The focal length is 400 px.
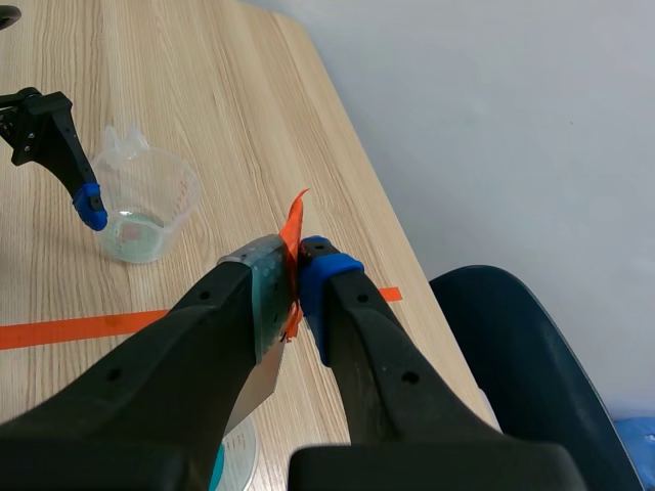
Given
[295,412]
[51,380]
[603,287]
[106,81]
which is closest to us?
[51,380]

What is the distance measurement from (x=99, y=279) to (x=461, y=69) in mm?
794

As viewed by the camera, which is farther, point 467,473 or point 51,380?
point 51,380

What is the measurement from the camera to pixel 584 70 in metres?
0.794

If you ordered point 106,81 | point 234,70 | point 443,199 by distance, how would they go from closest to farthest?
point 106,81
point 234,70
point 443,199

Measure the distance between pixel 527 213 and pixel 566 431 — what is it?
0.668 meters

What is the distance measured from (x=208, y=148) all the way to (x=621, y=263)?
112.8 cm

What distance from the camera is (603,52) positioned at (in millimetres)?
766

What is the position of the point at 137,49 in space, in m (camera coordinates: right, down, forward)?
(-0.285, -0.282, 0.575)

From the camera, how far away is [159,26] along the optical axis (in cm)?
62.9

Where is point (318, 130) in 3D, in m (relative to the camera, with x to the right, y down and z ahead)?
(-0.026, -0.190, 0.675)

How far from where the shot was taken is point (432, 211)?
44.01 inches

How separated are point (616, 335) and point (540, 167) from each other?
0.725m

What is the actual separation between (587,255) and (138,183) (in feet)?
3.749

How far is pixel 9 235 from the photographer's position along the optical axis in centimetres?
35.8

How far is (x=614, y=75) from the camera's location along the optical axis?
0.787 meters

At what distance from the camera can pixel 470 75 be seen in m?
0.851

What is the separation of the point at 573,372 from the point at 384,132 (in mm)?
669

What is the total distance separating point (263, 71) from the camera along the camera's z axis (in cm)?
69.6

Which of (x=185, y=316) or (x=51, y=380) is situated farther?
(x=51, y=380)

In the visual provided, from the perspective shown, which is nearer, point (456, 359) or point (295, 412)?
point (295, 412)

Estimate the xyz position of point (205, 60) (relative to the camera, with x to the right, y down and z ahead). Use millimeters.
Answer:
(-206, -292, 635)

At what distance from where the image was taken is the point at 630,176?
920mm
